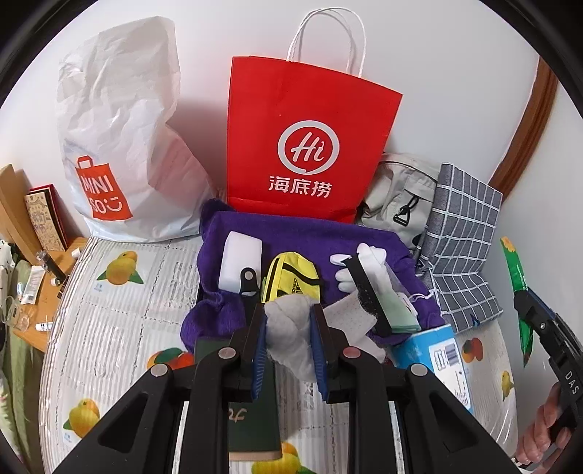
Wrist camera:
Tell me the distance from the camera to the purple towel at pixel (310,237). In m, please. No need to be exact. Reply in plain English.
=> Depth: 0.38 m.
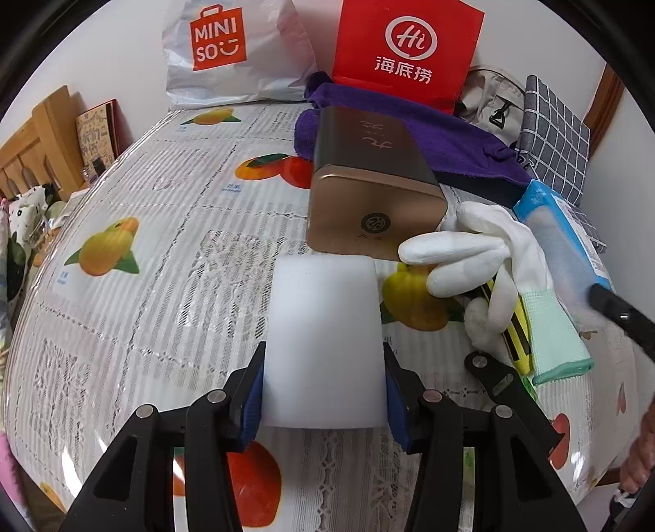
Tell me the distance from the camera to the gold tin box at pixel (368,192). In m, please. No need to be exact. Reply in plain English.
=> Depth: 0.13 m.
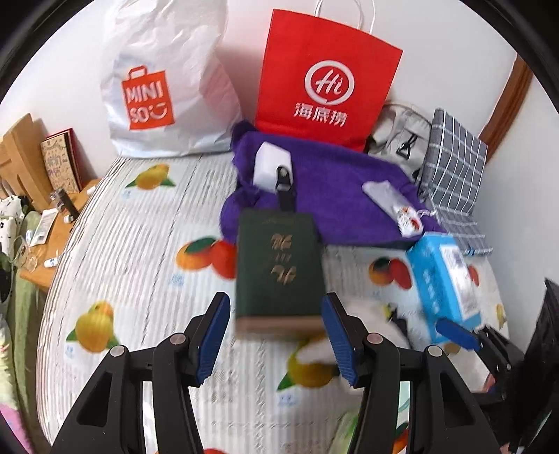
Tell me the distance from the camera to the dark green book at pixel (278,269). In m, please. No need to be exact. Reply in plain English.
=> Depth: 0.18 m.
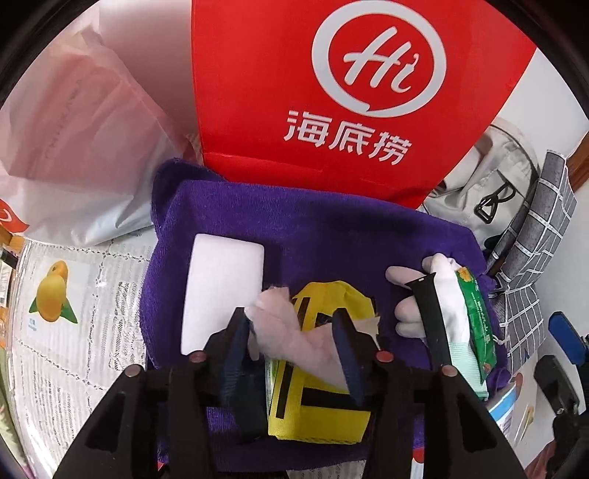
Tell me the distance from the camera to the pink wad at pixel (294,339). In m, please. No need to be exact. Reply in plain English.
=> Depth: 0.12 m.
